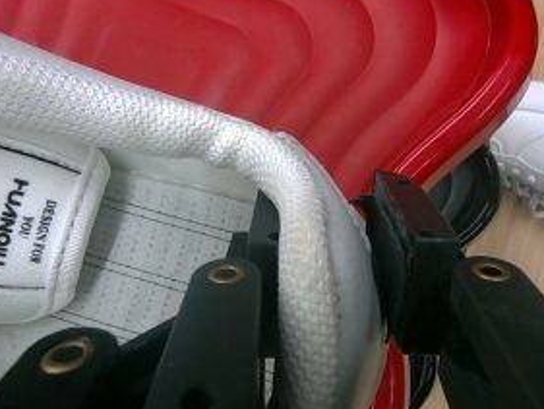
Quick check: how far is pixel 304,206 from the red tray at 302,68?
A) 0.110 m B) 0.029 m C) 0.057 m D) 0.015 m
A) 0.110 m
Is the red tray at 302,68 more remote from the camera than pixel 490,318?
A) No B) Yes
B) Yes
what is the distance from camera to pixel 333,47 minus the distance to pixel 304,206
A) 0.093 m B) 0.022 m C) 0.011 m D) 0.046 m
A) 0.093 m
